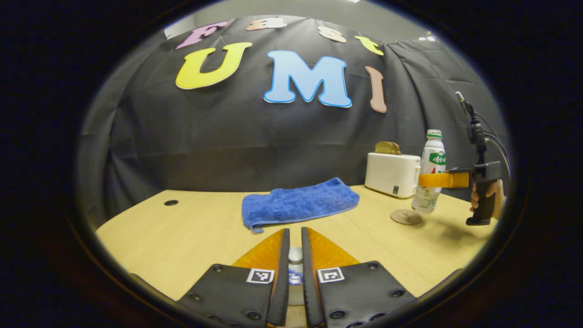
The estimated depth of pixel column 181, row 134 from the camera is 434 millimeters.
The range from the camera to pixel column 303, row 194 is 463 millimeters.
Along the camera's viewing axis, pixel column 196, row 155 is 470 millimeters out.
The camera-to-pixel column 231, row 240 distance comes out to 246 millimeters.
